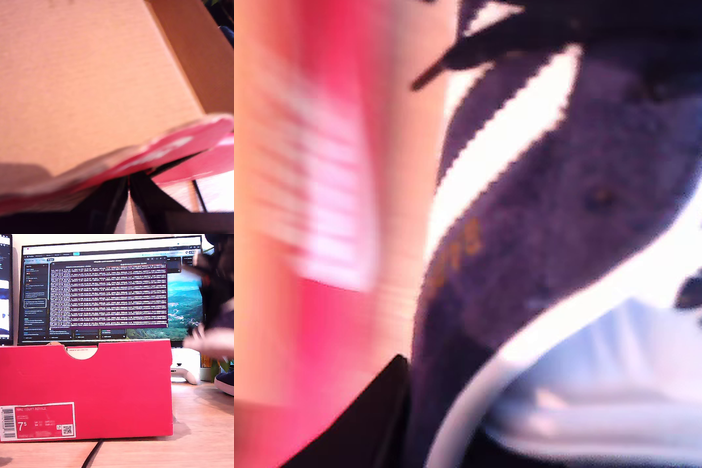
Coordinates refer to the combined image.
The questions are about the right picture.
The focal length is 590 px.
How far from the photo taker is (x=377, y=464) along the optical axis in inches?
3.35

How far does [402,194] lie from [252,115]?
0.293ft

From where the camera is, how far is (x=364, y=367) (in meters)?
0.289

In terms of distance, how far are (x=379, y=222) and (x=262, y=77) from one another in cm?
9.2

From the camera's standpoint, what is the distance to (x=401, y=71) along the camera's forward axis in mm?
274

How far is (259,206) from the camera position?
299 mm

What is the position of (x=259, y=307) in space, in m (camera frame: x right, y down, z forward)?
(-0.109, 0.039, 0.304)

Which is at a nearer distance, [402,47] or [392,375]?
[392,375]

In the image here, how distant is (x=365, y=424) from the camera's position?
3.76 inches

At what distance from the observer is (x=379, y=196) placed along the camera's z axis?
11.13 inches

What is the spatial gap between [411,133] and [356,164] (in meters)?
0.029

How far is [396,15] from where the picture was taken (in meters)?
0.271

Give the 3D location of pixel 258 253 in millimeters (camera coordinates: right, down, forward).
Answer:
(-109, 10, 303)

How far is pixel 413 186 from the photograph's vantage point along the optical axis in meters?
0.278

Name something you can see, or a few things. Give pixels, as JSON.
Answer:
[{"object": "box", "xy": [328, 128]}]

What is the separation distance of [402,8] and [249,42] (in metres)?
0.084
